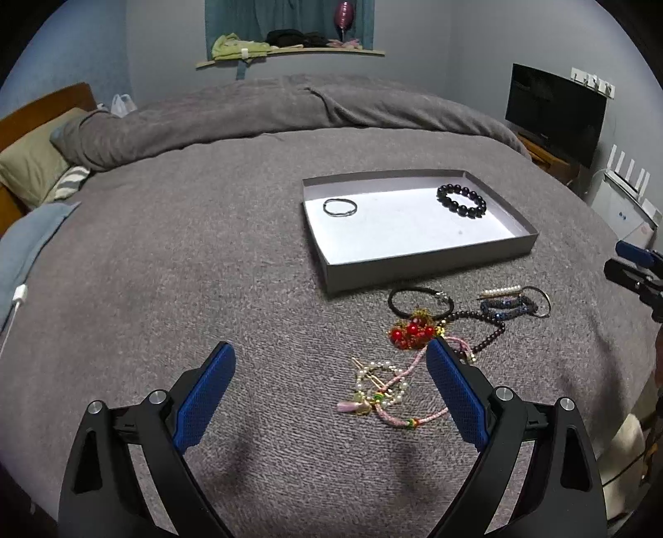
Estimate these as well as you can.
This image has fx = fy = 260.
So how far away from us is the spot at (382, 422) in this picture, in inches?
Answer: 6.0 in from the camera.
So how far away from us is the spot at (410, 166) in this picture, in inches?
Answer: 18.3 in from the camera.
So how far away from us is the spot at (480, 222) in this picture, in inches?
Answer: 12.8 in from the camera.
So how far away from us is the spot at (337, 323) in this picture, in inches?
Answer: 8.6 in from the camera.
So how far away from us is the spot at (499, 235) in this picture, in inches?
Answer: 12.0 in from the camera.
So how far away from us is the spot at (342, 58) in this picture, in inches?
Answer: 64.1 in from the camera.
